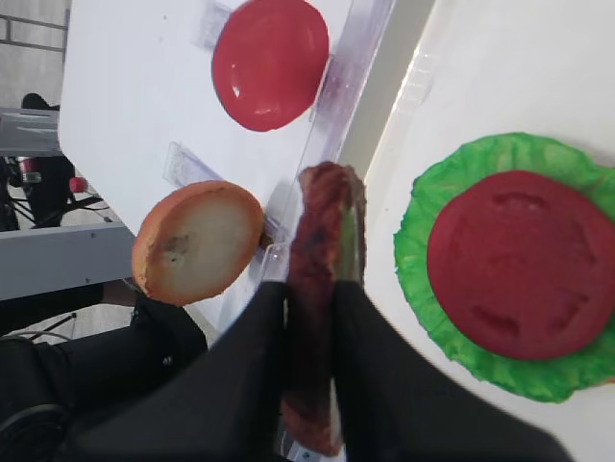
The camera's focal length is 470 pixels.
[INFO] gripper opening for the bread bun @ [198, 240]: 9.6 centimeters.
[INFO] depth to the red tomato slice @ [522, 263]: 20.1 centimeters.
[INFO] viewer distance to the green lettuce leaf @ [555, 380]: 19.9 centimeters.
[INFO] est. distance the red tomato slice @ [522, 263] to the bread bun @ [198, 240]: 20.3 centimeters.
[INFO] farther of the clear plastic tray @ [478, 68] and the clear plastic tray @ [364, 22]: The clear plastic tray @ [364, 22].
